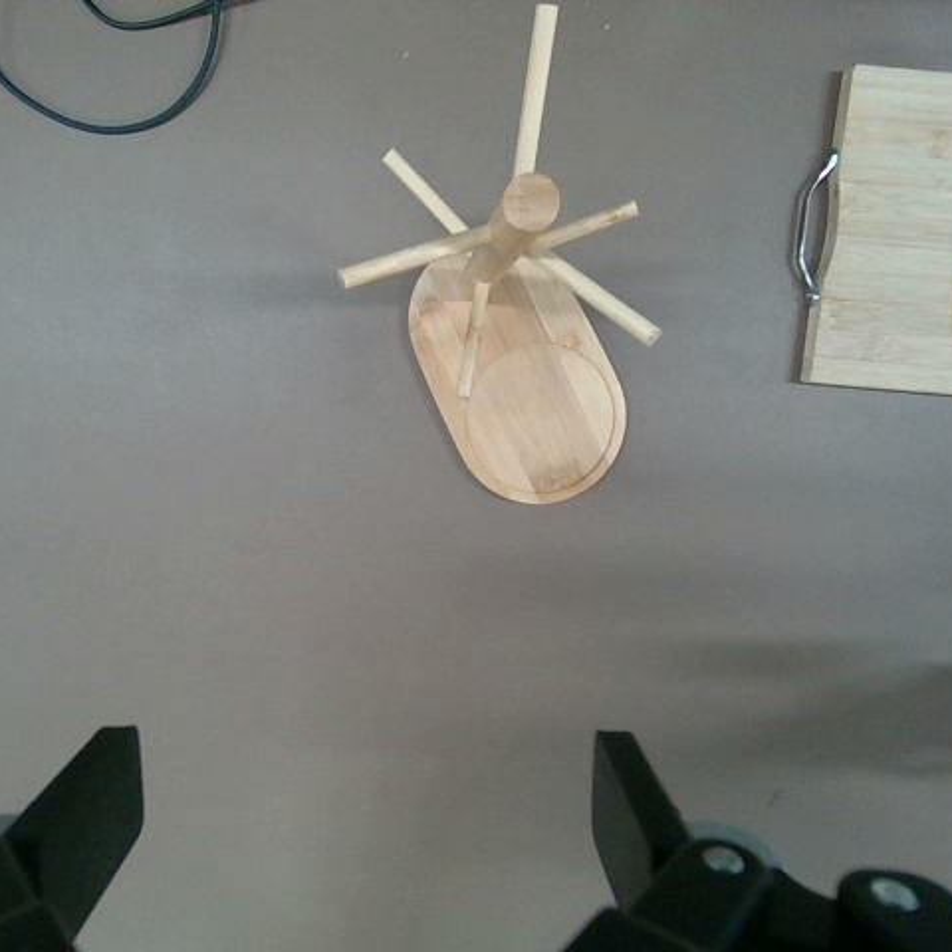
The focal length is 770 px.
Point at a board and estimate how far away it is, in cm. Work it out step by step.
Position in the image: (887, 328)
Endpoints: (921, 390), (949, 74)
Size in the image = sqrt((949 - 921)**2 + (390 - 74)**2) = 317 px
Actual size ~ 23.8 cm
Depth = focal length * actual size / size in the image = 770 * 23.8 / 317 = 57.8 cm
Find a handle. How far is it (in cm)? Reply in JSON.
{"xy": [833, 157], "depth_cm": 58.7}
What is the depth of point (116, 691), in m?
0.648
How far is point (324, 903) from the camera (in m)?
0.676
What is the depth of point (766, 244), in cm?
60.8
